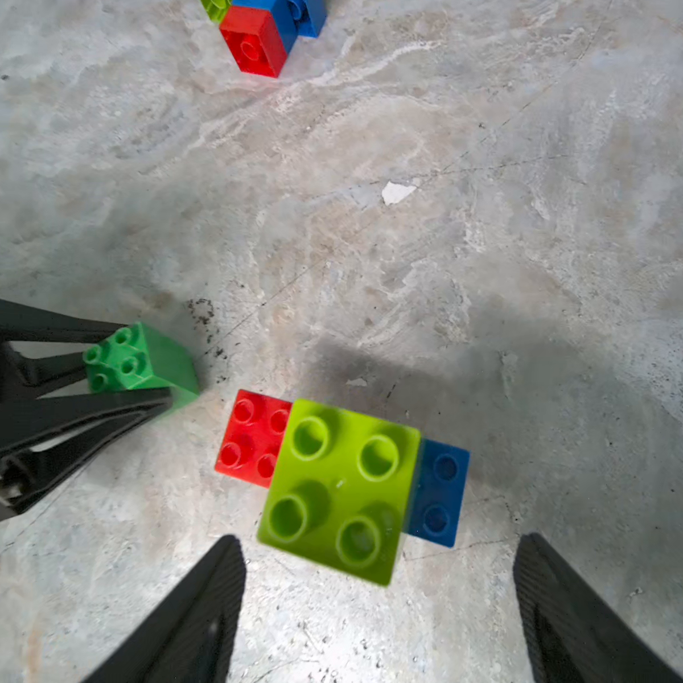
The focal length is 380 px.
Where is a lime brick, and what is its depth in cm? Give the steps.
Position in the image: (339, 492)
Endpoints: (274, 473), (406, 508)
Size in pixels = √((406 − 274)² + (508 − 473)²) = 137 px
Physical size ≈ 3.1 cm
Depth = focal length × physical size / size in pixels = 380 × 3.1 / 137 = 8.6 cm
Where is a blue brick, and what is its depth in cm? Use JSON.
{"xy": [440, 492], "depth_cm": 13.9}
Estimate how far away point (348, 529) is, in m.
0.08
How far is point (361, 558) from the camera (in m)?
0.08
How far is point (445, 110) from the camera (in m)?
0.25
